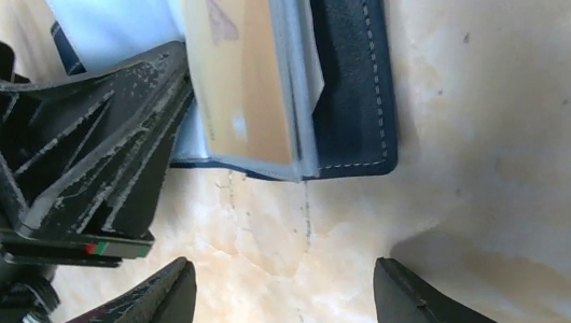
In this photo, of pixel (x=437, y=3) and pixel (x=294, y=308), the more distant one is pixel (x=294, y=308).
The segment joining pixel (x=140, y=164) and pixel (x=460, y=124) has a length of 119 millimetres.
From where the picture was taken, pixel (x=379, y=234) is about 147 millimetres away.
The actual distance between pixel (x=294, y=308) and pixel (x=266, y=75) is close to 103 millimetres.
